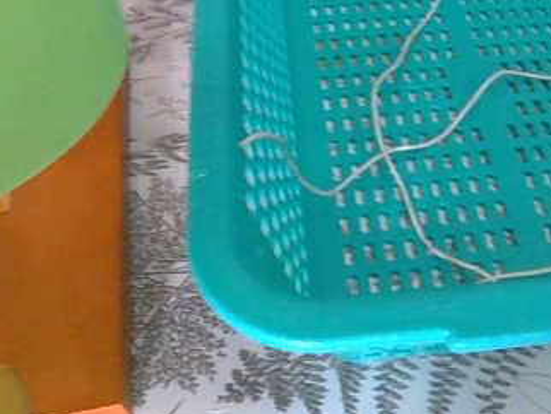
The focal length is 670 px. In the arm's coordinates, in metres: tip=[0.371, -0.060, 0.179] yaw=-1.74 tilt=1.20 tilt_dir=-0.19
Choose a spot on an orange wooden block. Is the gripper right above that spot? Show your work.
Orange wooden block: at (17, 286)
Spot straight below the gripper: below the picture
Gap right in the picture ~ -0.130 m
Gap up in the picture ~ 0.100 m
Picture right, in the arm's axes = (cos(yaw), sin(yaw)) = (cos(-1.74), sin(-1.74)) = (-0.168, -0.986)
Picture up, in the arm's axes = (-sin(yaw), cos(yaw)) = (0.986, -0.168)
Move = gap right * picture right + gap up * picture up = -0.130 * (-0.168, -0.986) + 0.100 * (0.986, -0.168) = (0.120, 0.111) m
New position = tip + move = (0.371, -0.060) + (0.120, 0.111) = (0.491, 0.051) m
Length of the move = sqrt(0.120**2 + 0.111**2) = 0.163 m
Lined up (within 0.02 m)? 0.163 >= 0.02, so no
